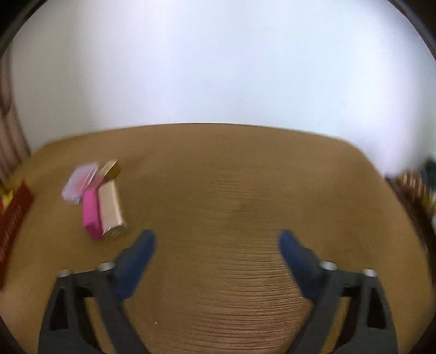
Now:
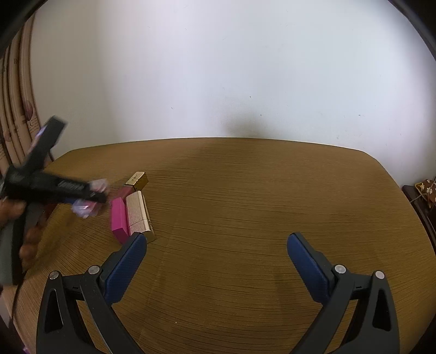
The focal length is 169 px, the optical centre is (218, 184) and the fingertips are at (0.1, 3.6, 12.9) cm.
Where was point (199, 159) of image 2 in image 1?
[173, 145]
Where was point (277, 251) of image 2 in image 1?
[259, 242]
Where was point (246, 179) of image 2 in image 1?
[223, 167]
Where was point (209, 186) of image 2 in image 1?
[184, 173]
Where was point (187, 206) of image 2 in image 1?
[161, 196]
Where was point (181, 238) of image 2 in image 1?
[157, 231]
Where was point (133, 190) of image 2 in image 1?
[105, 180]
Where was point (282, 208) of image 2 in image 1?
[262, 197]
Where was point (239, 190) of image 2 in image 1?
[216, 177]
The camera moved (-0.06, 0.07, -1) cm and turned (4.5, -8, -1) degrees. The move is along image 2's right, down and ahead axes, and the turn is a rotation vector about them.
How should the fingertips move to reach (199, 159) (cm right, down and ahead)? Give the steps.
In image 1: (173, 145)
Lens distortion: small
With the camera's turn undone = (173, 145) rotated by (-4.5, 8, 1) degrees = (199, 159)
Shift in x = 199 − 199 = 0 px, too small to triangulate
Depth by eye ≈ 26.3 cm
Right of the camera = (x − centre x) × depth ÷ focal length = (199 − 218) × 26.3 ÷ 169 = -3.0 cm
Down from the camera = (y − centre y) × depth ÷ focal length = (159 − 184) × 26.3 ÷ 169 = -3.9 cm
From the fingertips = (right, down, depth) − fingertips = (-3.0, -3.9, 26.3) − (0.1, 3.6, 12.9) = (-3.1, -7.5, 13.4) cm
Between the fingers? no
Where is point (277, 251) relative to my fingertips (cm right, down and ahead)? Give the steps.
In image 1: (259, 242)
Lens distortion: too large to triangulate
Depth by eye ≈ 12.3 cm
Right of the camera ≈ 4.8 cm
Down from the camera ≈ 5.5 cm
From the fingertips = (right, down, depth) − fingertips = (4.8, 5.5, 12.3) − (0.1, 3.6, 12.9) = (4.7, 1.9, -0.6) cm
Between the fingers? maybe
